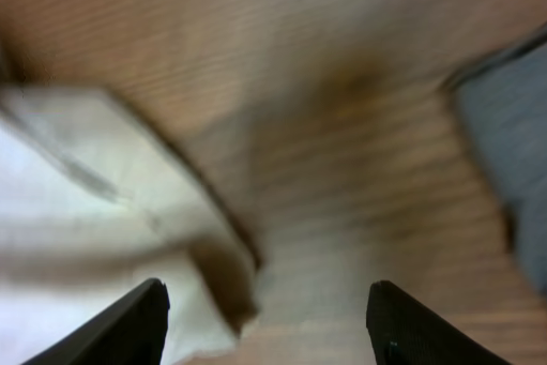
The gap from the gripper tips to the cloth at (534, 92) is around 13 cm.
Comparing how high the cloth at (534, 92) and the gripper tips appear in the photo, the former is higher.
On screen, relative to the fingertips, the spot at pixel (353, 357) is lower.
